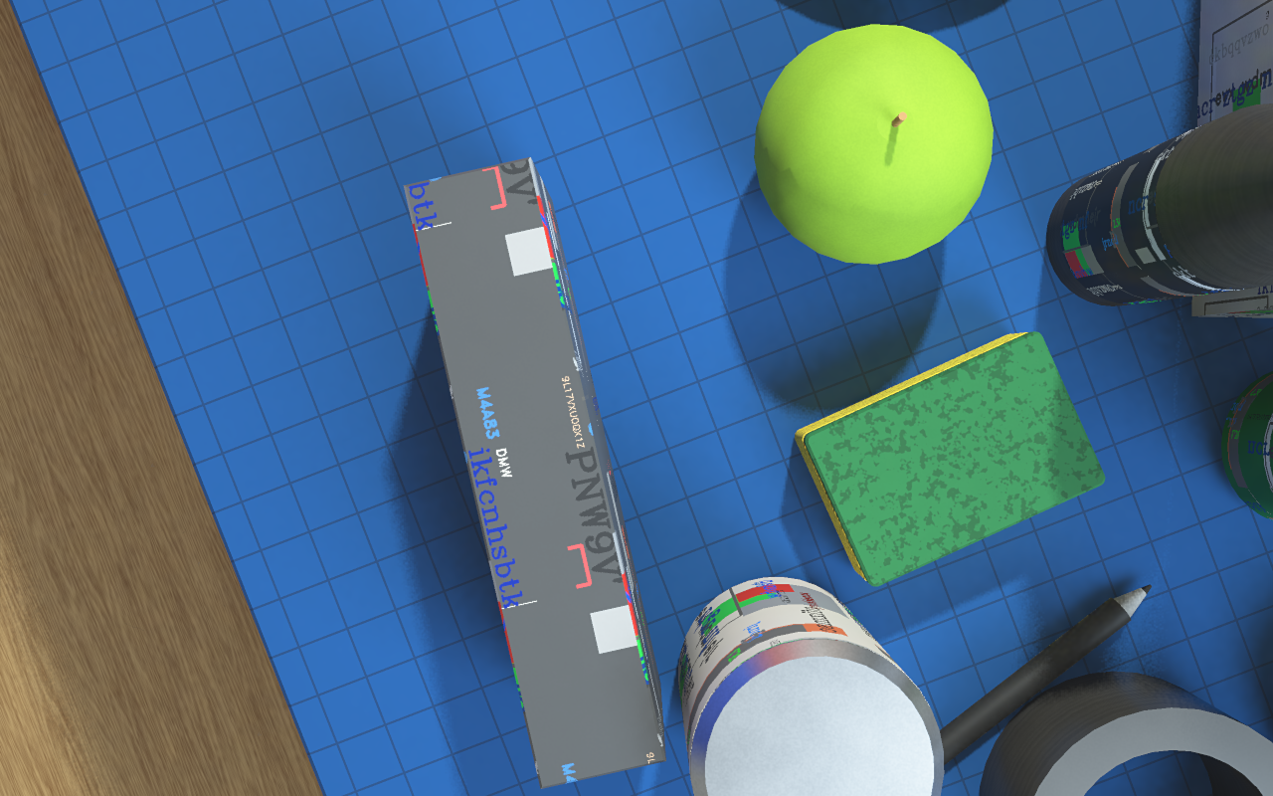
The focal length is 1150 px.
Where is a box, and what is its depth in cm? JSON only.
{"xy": [540, 471], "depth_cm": 34.9}
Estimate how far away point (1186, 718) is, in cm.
39.2
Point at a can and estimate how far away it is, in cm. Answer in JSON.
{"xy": [800, 700], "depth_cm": 33.0}
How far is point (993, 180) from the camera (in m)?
0.44
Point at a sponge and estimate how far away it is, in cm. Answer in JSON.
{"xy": [950, 457], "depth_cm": 40.8}
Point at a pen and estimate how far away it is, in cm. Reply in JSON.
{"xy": [1039, 672], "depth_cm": 43.0}
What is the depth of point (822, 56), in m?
0.37
